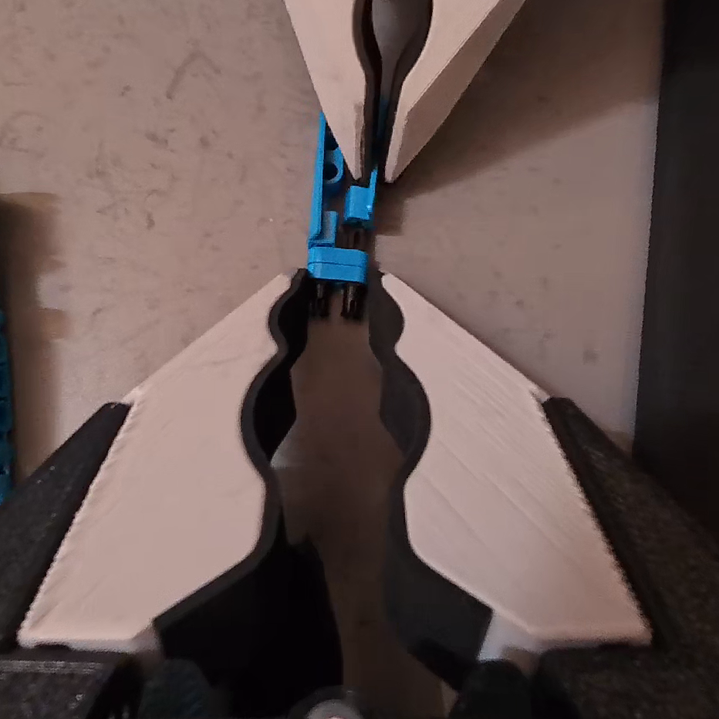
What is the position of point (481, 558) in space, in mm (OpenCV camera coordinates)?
(14, 22, 72)

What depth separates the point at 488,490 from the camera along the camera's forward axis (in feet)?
0.27

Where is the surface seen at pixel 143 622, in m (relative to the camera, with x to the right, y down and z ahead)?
(-0.022, 0.027, 0.065)

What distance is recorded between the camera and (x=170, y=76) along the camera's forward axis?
0.539 feet

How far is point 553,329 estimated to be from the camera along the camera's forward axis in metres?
0.16

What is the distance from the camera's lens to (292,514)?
0.14 metres

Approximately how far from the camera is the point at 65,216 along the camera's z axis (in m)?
0.15

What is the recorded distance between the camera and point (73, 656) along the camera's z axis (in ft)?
0.20

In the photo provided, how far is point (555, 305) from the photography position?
0.16 meters

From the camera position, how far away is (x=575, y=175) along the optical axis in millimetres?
165

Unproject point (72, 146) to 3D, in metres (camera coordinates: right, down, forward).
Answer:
(-0.075, -0.056, 0.158)

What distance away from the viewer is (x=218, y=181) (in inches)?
6.26
